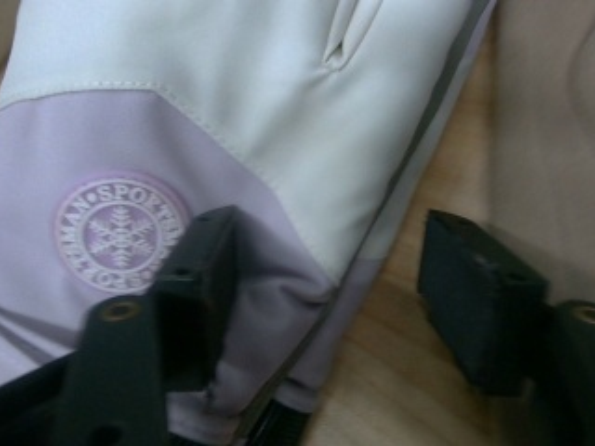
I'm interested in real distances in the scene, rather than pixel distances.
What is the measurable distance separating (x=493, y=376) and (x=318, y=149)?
59 millimetres

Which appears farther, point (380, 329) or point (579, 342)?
point (380, 329)

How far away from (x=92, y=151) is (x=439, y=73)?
0.086 metres

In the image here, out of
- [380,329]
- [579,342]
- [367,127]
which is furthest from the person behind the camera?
[380,329]

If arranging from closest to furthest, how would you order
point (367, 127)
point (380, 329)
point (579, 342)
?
point (579, 342), point (367, 127), point (380, 329)

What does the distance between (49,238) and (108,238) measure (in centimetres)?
1.5

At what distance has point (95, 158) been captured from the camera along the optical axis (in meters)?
0.093

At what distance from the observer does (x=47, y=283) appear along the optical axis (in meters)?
0.098

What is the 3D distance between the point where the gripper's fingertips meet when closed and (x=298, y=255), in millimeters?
20

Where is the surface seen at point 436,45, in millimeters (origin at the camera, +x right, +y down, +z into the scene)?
(33, -42, 96)

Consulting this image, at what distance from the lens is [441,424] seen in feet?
0.335

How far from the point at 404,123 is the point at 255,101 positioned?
36 mm

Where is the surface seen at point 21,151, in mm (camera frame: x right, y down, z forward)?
(-67, -17, 95)

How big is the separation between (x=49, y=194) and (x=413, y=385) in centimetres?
10.4

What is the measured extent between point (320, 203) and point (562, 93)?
8.2 cm

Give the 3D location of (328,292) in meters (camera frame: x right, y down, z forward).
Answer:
(0.007, 0.016, 0.095)

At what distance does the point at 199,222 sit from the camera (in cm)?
9.4

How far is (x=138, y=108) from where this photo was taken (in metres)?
0.093

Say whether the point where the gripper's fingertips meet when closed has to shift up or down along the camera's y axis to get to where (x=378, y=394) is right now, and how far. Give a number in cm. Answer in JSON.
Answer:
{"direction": "down", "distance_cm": 4.0}

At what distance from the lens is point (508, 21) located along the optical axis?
13.1cm

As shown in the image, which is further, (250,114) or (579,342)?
(250,114)

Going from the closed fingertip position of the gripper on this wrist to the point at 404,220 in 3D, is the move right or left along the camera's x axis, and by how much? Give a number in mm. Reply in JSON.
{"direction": "right", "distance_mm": 25}

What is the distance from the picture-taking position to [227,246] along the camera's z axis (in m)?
0.089

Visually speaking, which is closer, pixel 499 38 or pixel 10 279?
pixel 10 279

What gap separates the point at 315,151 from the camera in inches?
3.78

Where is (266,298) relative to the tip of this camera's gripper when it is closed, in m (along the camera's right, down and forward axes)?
(-0.014, 0.011, -0.017)

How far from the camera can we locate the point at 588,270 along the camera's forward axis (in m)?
0.102
